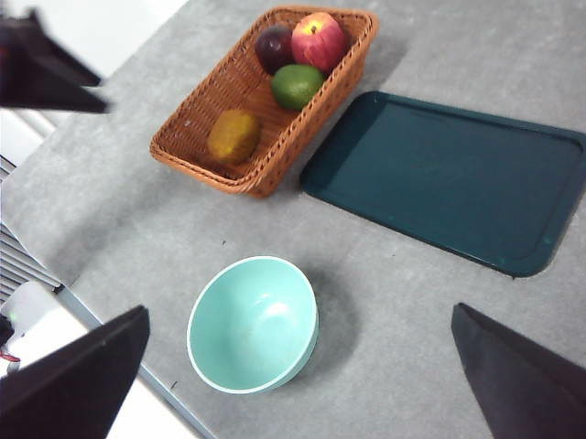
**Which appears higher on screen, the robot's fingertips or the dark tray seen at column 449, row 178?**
The dark tray seen at column 449, row 178.

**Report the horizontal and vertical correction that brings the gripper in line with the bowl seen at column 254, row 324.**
4.6 cm left, 17.4 cm down.

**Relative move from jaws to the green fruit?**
0.6 cm left, 4.2 cm up, 42.0 cm forward.

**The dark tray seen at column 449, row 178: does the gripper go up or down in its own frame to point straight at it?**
Down.

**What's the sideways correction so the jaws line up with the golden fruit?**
7.9 cm left.

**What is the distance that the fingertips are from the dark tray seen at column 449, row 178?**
34.4 cm.

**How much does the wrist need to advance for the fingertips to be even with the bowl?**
23.9 cm.

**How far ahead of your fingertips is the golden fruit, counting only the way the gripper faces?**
39.1 cm.

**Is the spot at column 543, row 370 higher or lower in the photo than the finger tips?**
Lower.

